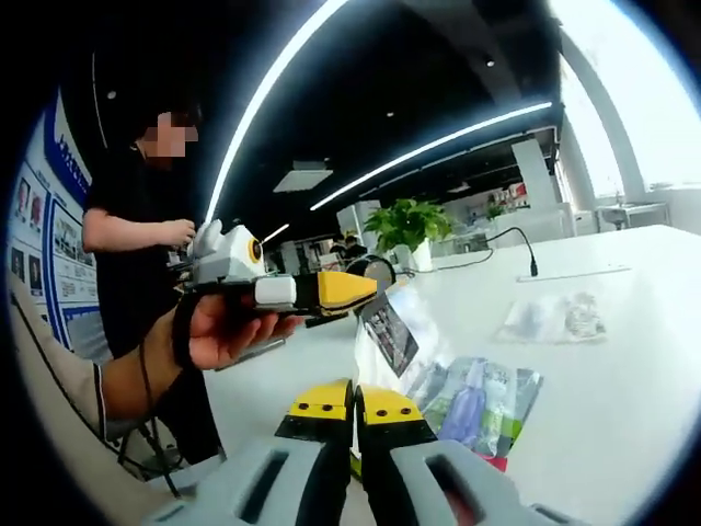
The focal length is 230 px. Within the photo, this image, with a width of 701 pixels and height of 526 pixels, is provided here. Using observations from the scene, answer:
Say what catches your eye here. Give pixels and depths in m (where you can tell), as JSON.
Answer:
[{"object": "potted plant", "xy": [411, 225], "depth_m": 0.871}, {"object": "packet", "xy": [389, 329]}, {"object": "white table", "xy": [635, 362]}]

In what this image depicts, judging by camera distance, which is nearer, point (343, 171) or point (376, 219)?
point (376, 219)

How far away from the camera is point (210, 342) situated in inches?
7.15

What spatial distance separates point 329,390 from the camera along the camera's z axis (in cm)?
9.2

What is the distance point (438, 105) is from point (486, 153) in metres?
2.281

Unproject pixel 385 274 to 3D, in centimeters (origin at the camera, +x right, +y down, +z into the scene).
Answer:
(3.7, 0.6, 40.8)

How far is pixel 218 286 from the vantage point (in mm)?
179

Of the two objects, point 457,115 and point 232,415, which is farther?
point 457,115

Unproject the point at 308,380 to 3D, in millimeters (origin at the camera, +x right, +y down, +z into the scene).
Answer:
(-75, 148, 282)

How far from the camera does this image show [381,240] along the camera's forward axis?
90.8 centimetres

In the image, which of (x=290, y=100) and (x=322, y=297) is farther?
(x=290, y=100)

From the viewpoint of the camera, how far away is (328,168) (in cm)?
390.1

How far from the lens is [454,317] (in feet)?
1.211

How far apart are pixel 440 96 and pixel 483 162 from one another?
250.6cm

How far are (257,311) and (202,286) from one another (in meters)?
0.066

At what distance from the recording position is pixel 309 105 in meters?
2.243

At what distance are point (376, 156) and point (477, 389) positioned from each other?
14.872ft

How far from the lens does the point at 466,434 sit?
0.388 feet
